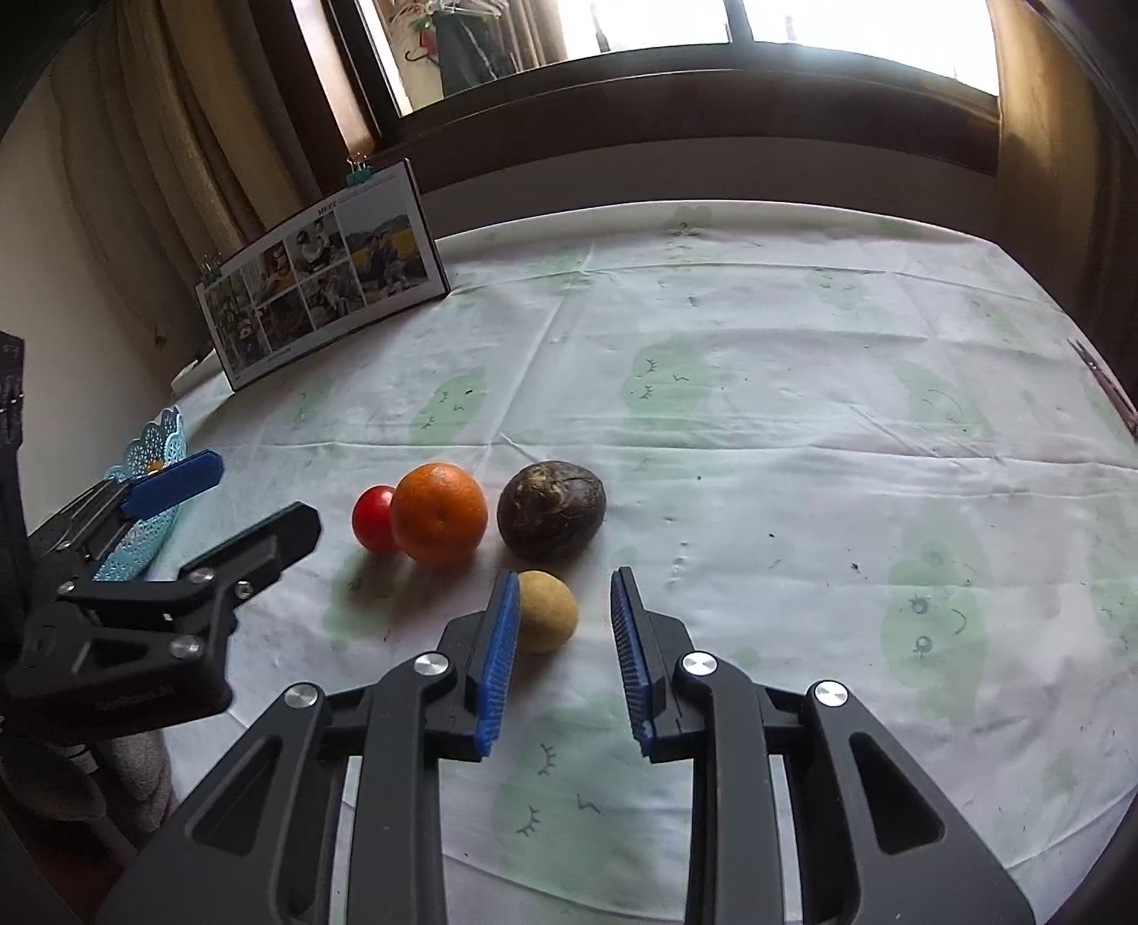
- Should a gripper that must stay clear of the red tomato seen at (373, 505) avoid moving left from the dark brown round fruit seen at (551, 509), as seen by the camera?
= yes
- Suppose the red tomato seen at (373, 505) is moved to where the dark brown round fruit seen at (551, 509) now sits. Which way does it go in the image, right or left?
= right
